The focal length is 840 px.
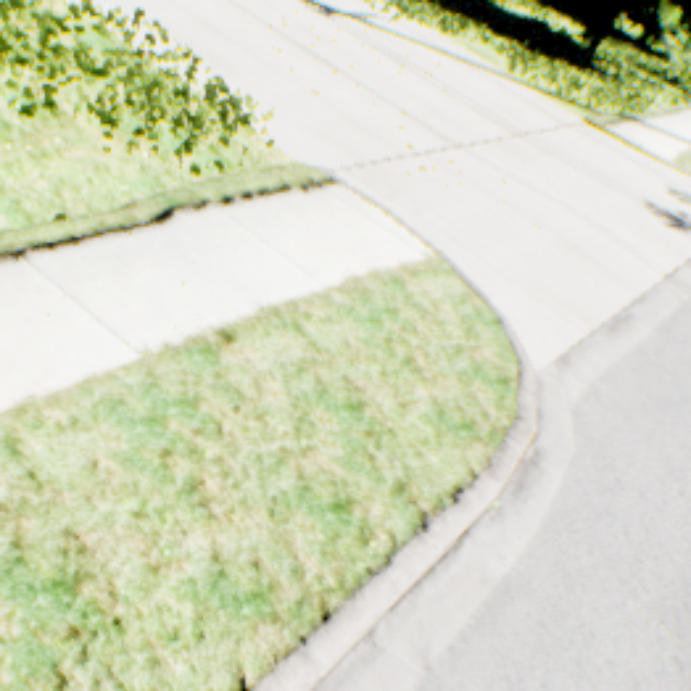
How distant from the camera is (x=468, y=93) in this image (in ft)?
51.0

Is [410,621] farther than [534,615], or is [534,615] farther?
[534,615]

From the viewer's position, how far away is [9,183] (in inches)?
251

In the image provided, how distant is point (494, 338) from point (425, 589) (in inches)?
131

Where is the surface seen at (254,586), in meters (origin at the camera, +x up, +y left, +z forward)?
(-1.18, 0.44, 3.95)

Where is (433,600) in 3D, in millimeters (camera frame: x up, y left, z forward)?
(-1442, -493, 4658)

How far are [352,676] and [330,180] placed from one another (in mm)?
6088

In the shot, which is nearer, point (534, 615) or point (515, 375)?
point (534, 615)

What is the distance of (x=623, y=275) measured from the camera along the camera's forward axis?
10.9 meters

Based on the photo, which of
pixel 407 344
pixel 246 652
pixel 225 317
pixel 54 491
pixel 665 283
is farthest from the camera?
pixel 665 283

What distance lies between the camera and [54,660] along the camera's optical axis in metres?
3.11

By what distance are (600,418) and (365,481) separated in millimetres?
3102

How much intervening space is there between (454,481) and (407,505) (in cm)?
56

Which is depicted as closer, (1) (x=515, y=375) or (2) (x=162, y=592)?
(2) (x=162, y=592)

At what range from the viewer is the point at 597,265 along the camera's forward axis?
10.8m

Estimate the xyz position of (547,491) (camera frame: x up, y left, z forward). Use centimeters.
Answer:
(-108, -141, 615)

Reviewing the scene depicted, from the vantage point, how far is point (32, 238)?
5680mm

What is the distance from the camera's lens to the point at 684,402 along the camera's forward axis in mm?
8567

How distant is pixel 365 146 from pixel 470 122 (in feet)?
12.1

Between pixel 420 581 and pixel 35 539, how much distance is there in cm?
222

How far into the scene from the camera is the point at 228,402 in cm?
513

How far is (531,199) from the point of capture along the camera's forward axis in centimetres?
1183

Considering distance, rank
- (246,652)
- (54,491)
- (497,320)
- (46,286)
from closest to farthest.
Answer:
1. (246,652)
2. (54,491)
3. (46,286)
4. (497,320)
